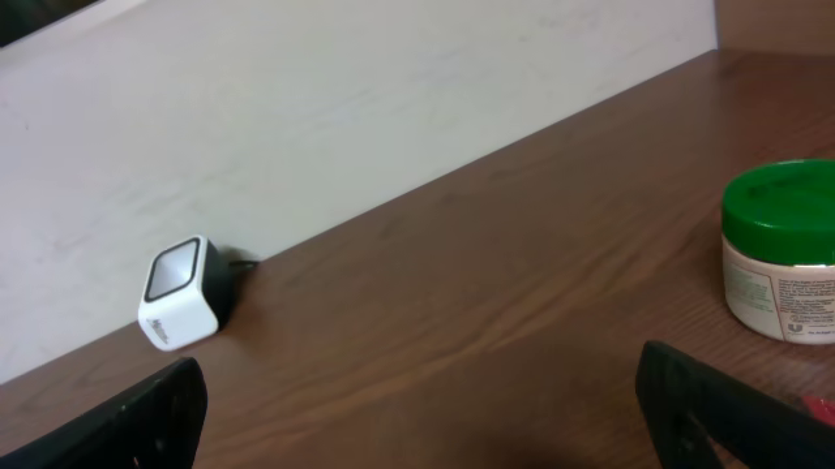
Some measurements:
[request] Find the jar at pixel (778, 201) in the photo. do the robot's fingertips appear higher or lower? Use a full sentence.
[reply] In the photo, the robot's fingertips appear lower than the jar at pixel (778, 201).
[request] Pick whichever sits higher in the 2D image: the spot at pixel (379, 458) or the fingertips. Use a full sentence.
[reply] The fingertips are higher in the 2D image.
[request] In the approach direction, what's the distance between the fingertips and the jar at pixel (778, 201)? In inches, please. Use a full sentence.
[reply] Only counting the approach direction, the jar at pixel (778, 201) is forward of the fingertip plane by 5.3 inches.
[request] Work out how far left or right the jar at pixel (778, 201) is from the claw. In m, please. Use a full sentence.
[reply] Compared with the fingertips, the jar at pixel (778, 201) sits off to the side by 0.188 metres to the right.
